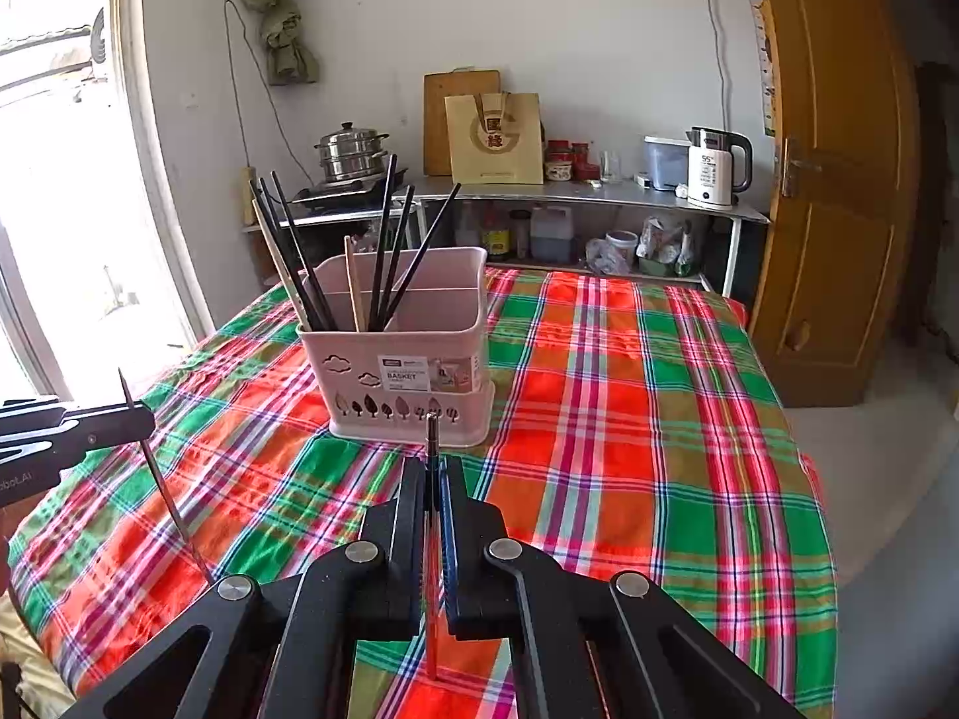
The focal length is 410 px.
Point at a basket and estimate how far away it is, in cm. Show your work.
Pixel: (380, 381)
Edge pixels: (307, 356), (486, 346)
Span in the image = sqrt((486 - 307)**2 + (356 - 346)**2) = 179 px
Real span ~ 14.5 cm
Distance from the camera = focal length * real span / span in the image = 410 * 14.5 / 179 = 33.2 cm
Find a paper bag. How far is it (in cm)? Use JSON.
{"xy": [494, 131], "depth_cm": 116.4}
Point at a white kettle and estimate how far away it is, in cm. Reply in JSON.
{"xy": [711, 161], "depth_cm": 81.6}
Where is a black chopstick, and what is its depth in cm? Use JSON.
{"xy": [409, 274], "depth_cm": 31.3}
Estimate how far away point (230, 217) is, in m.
1.373
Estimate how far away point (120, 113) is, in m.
0.911
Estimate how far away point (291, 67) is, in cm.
134.2
